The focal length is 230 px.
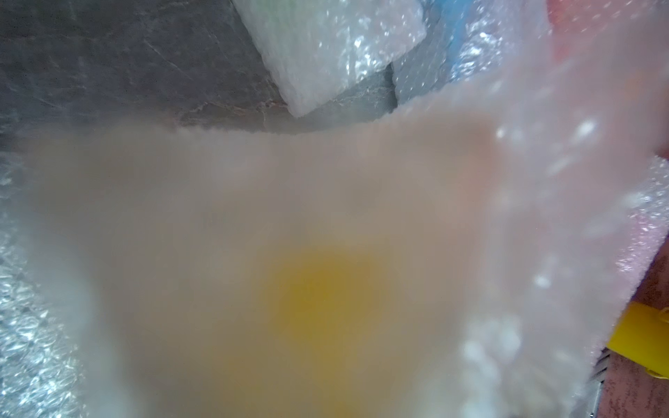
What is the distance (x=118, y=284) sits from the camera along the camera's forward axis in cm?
14.4

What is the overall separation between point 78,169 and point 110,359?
11.3cm

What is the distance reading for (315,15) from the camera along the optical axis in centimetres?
10.1

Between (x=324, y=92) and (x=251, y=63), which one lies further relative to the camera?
(x=251, y=63)

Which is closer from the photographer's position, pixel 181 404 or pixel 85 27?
pixel 85 27

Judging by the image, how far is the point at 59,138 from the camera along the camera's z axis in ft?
0.416

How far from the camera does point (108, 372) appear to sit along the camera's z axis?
151 mm

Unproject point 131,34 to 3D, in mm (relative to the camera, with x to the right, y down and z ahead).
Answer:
(-113, -91, 132)

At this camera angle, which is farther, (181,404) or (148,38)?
(181,404)

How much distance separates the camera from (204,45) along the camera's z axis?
0.145 meters

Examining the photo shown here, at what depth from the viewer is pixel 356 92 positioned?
0.617 ft

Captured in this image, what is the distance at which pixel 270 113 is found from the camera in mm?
166

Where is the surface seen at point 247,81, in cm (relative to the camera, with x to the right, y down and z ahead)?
(-5.7, -7.9, 15.8)

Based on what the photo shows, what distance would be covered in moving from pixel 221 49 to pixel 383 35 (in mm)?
104

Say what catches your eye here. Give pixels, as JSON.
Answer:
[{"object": "roll", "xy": [326, 290]}]

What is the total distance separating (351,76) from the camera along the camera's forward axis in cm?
11.2

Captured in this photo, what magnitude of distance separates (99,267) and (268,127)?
0.130 m

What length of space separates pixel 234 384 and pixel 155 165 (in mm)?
129
